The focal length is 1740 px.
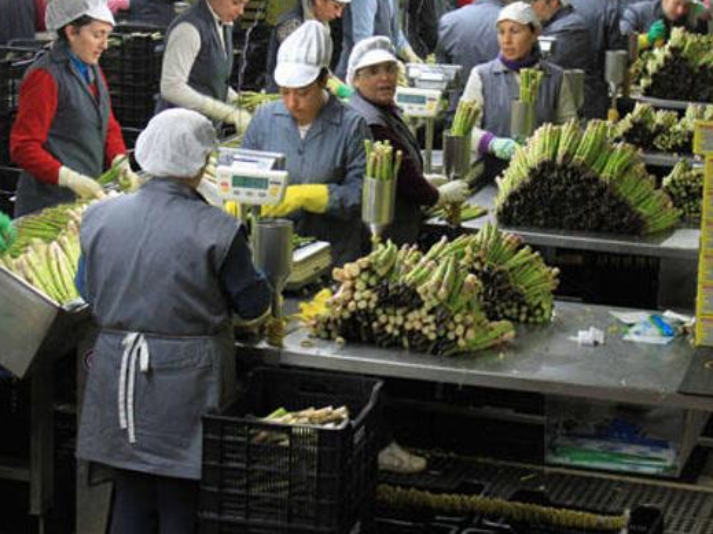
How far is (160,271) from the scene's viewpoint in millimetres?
4688

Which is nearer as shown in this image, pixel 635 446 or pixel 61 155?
pixel 635 446

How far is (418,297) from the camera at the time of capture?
16.7ft

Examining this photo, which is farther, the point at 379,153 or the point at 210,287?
the point at 379,153

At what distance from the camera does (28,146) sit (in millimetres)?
6550

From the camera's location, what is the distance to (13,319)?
5.30m

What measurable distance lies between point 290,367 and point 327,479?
0.67 m

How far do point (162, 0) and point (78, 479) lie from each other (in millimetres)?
7358

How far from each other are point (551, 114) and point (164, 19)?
4.66 metres

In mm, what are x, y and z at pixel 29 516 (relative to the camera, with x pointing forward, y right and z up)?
(6041, -1131, -865)

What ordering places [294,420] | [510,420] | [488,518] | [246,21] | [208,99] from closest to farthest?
1. [294,420]
2. [488,518]
3. [510,420]
4. [208,99]
5. [246,21]

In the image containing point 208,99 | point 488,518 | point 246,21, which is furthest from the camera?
point 246,21

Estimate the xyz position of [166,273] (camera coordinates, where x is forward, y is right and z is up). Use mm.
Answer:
(4680, -509, -18)

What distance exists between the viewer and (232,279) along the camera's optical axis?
4712mm

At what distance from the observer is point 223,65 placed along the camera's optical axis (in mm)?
7934

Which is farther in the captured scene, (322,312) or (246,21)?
(246,21)

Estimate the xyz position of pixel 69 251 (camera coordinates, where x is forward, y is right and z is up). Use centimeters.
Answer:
(566, -93, 5)

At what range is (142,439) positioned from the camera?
473 cm

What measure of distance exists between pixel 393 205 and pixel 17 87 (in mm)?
3701

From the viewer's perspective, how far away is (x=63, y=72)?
6663mm

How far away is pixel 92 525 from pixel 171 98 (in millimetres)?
2993

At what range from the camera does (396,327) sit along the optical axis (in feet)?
16.7

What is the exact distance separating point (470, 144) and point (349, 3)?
268 centimetres
